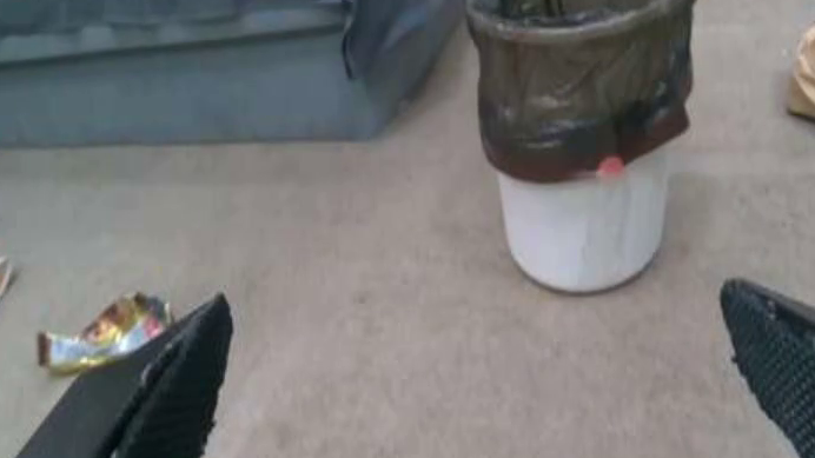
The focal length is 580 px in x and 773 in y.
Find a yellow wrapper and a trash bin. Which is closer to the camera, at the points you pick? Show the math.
Yellow wrapper: pixel (133, 318), depth: about 78.4 cm
Trash bin: pixel (581, 24), depth: about 54.5 cm
Compare the depths: 54.5 < 78.4
Closer: trash bin
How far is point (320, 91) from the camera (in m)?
1.106
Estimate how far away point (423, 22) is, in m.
1.059
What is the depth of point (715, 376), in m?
0.578
